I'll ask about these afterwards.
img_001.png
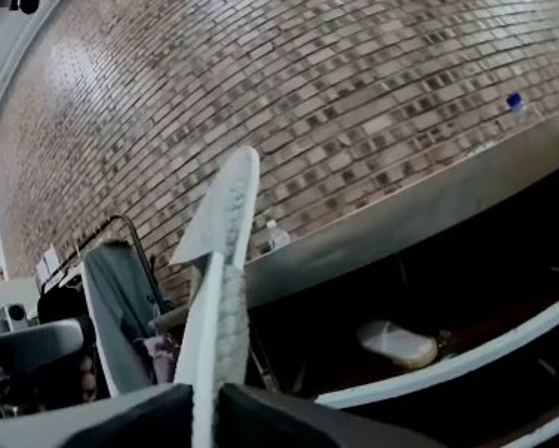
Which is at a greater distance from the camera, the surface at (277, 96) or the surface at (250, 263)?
The surface at (277, 96).
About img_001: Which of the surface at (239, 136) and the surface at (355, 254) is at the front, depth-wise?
The surface at (355, 254).
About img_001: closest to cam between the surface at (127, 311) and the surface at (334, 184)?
The surface at (127, 311).
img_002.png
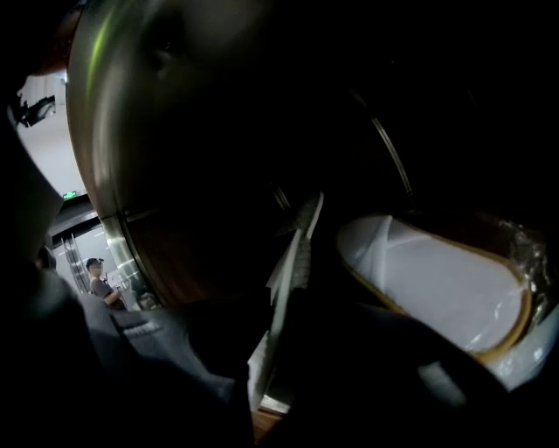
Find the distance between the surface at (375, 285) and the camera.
About 0.102 metres.
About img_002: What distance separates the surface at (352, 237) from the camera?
About 0.182 metres.
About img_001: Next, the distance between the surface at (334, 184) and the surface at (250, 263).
About 0.563 metres.
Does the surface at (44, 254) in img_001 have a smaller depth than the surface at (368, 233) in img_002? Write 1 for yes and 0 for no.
0
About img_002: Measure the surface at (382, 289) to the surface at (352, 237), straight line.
About 0.098 metres.
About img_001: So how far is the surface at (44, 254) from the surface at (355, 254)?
About 2.166 metres.
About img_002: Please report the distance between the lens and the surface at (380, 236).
About 0.125 metres.
